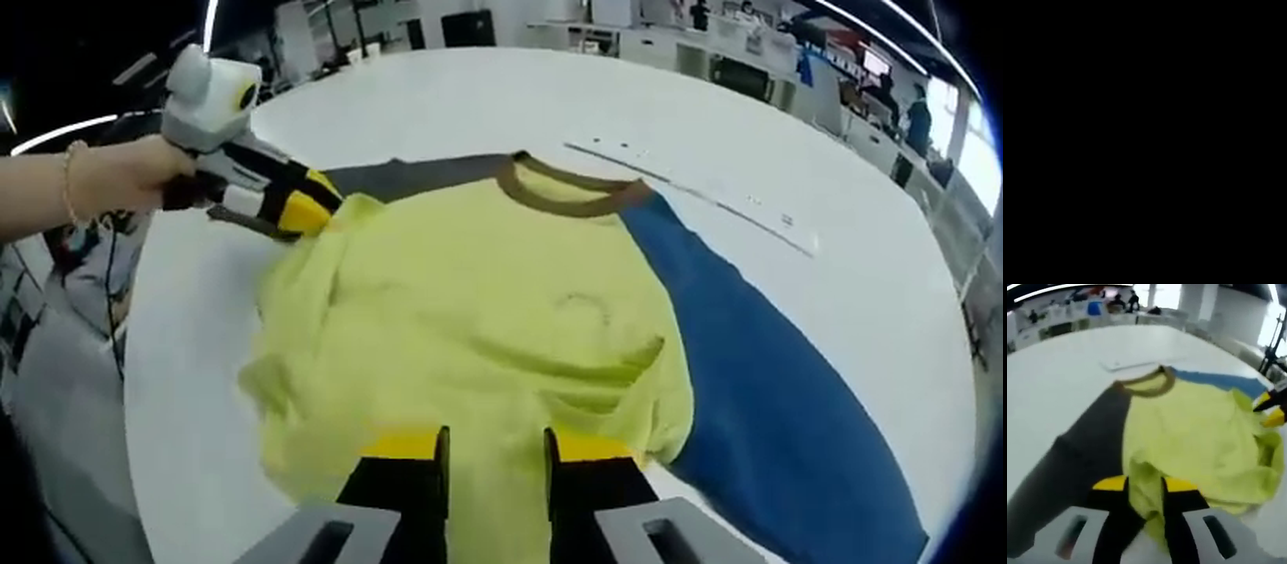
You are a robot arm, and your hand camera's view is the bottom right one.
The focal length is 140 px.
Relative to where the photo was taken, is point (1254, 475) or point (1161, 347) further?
point (1161, 347)

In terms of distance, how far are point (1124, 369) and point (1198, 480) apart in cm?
27.0

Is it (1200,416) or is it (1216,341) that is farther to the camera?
(1216,341)

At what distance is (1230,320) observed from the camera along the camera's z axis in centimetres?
299.5

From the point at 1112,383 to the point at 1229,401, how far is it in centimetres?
24.2

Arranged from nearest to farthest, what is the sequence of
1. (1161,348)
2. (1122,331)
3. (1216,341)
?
(1161,348) < (1122,331) < (1216,341)

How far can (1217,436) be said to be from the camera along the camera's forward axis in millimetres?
189

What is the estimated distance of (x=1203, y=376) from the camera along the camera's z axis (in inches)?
12.81

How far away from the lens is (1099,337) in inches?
19.13

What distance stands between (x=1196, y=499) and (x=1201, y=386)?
0.847ft

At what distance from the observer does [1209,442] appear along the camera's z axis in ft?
0.59

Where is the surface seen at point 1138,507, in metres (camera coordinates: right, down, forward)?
(-0.007, 0.077, 0.110)

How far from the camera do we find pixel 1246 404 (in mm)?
229

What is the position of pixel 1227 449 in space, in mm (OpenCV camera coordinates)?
(115, 37, 172)

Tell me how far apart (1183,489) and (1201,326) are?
398.1 cm

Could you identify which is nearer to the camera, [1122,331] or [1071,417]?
[1071,417]

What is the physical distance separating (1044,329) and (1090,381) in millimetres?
2419

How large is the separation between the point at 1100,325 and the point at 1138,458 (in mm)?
2171

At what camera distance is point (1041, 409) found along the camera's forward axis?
186 mm

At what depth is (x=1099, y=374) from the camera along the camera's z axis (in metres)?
0.27

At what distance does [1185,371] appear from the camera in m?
0.33

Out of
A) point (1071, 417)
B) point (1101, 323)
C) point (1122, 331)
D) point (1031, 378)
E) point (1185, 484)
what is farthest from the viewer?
point (1101, 323)

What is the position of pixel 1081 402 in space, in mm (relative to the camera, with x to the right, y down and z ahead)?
(-109, -35, 208)
